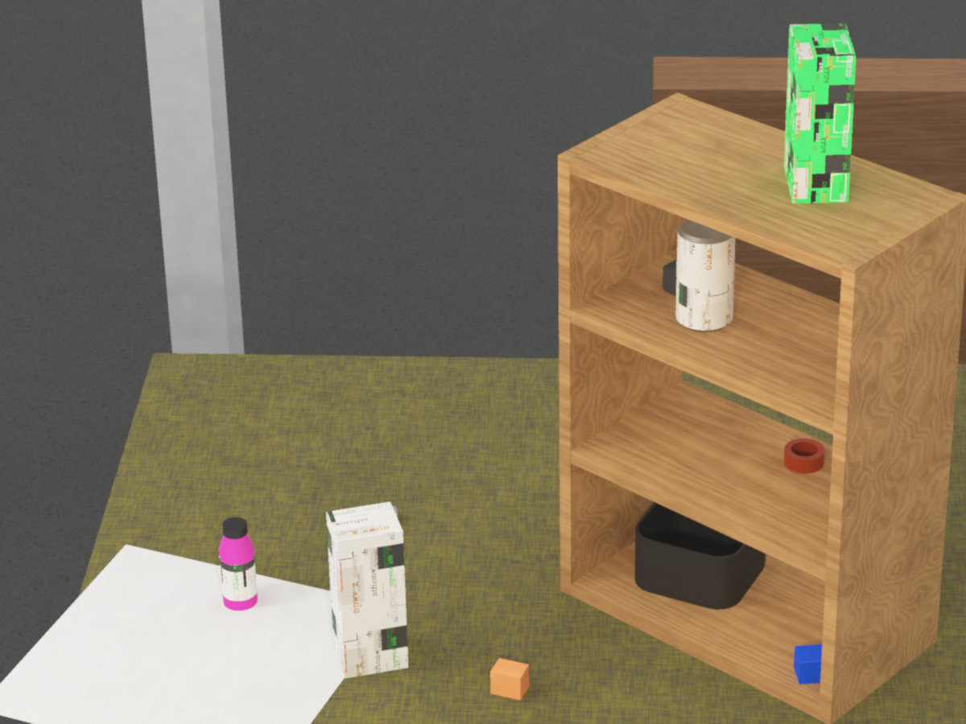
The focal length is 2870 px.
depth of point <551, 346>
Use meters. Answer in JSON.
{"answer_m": 5.53}
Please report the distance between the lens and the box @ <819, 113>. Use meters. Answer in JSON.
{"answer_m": 3.09}
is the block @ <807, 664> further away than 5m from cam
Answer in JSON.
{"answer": false}
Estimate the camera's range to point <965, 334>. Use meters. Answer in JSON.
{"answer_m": 5.05}
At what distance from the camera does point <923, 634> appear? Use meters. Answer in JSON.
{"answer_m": 3.43}
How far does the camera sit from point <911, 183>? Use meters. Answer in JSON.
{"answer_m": 3.18}
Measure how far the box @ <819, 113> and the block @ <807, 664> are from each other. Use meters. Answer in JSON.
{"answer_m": 0.67}
